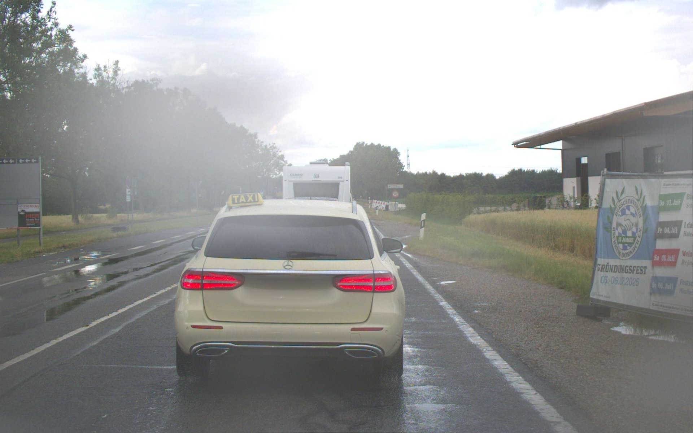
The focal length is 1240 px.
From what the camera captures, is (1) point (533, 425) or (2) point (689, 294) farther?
(2) point (689, 294)

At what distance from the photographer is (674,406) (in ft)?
31.3

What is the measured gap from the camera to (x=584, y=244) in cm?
3630

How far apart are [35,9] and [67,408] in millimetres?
50061

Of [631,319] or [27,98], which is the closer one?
[631,319]

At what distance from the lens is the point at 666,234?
51.3 feet

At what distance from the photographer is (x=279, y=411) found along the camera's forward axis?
8786 millimetres

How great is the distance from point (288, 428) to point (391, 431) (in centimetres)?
79

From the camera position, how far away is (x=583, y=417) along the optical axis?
8.53 m

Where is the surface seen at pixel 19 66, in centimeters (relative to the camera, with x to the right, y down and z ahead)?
(-1573, -703, 5986)

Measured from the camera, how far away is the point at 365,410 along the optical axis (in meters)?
8.88

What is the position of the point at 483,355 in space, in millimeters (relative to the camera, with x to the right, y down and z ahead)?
(1321, 1354, 11751)

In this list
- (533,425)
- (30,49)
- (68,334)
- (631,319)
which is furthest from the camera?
(30,49)

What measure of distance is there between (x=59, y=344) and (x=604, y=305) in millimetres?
7804

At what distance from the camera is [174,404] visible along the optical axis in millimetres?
8838

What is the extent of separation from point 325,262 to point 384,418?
1.19 meters

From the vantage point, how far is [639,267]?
52.9 feet

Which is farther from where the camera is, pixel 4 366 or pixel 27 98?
pixel 27 98

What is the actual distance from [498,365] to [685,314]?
4.72 metres

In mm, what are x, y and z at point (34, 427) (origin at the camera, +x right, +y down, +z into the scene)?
(-2032, 1402, 8108)

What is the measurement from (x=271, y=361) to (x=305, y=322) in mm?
369

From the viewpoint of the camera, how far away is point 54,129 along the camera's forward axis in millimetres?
56821

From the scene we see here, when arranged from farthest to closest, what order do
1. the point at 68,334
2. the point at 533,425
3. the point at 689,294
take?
the point at 689,294 → the point at 68,334 → the point at 533,425
